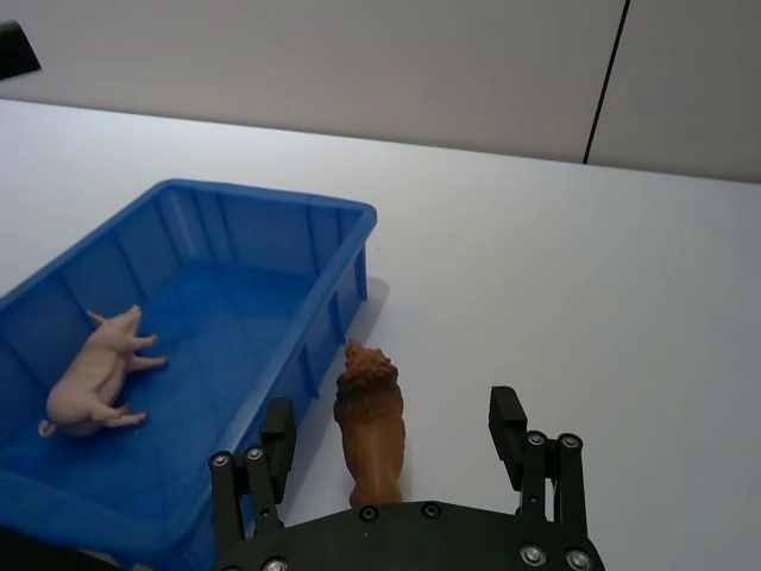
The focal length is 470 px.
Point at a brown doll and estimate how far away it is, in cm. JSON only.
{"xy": [371, 416], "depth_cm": 21.6}
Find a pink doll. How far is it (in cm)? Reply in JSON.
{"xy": [100, 369], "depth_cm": 27.1}
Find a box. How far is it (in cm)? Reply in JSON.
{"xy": [347, 215], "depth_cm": 32.9}
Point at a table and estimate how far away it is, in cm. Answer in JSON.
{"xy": [571, 274], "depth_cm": 38.5}
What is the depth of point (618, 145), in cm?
50.5
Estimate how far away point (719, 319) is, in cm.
34.4
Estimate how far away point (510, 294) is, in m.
0.369
